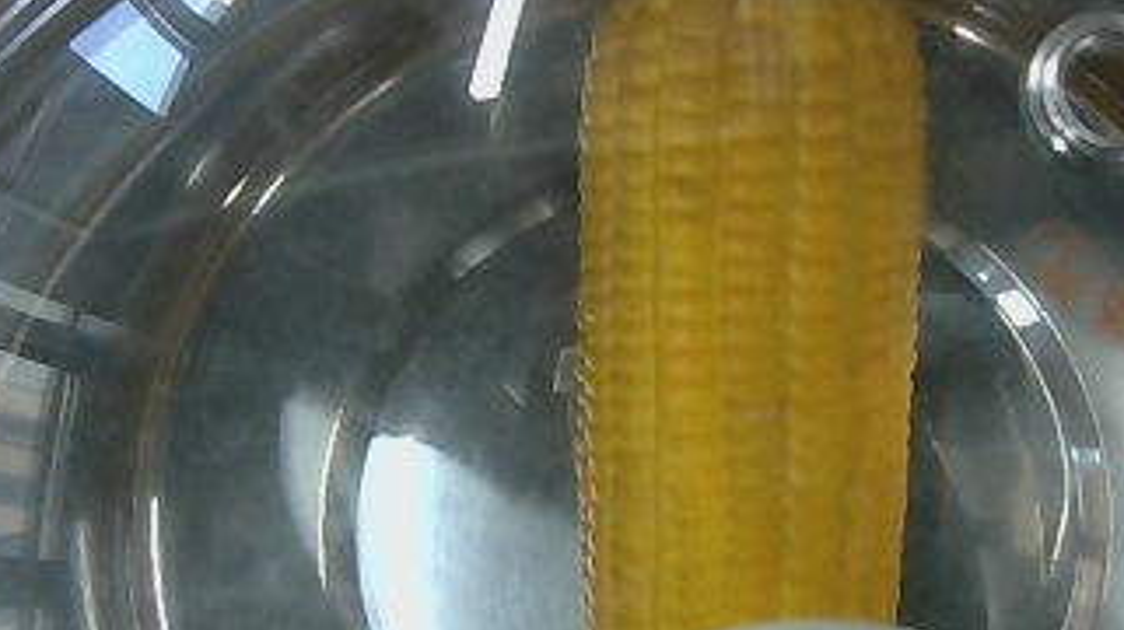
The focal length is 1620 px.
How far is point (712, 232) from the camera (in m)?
0.217
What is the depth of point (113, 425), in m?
0.220
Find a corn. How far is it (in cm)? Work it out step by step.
Pixel: (758, 89)
Endpoints: (582, 316), (915, 322)
Size in pixels = sqrt((915 - 582)^2 + (322 - 316)^2) = 333 px
Physical size ≈ 4.7 cm
Depth = focal length * physical size / size in pixels = 1620 * 4.7 / 333 = 22.9 cm
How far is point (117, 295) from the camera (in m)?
0.205
